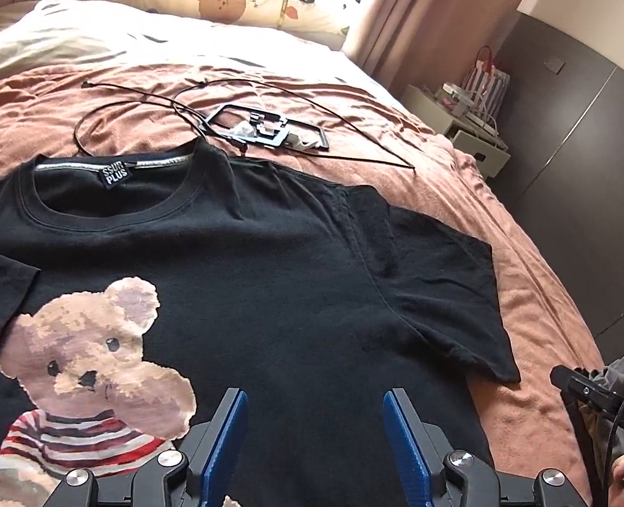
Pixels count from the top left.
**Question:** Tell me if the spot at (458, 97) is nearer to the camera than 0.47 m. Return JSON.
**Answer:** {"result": false}

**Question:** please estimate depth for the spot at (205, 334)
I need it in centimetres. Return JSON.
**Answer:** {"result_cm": 21.2}

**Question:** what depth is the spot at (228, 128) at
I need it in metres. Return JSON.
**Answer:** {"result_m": 0.384}

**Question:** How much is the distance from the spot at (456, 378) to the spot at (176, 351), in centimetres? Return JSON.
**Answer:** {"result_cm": 22.9}

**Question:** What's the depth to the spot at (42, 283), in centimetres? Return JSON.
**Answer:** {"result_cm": 18.9}

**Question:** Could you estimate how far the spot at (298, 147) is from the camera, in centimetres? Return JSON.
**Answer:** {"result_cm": 39.1}

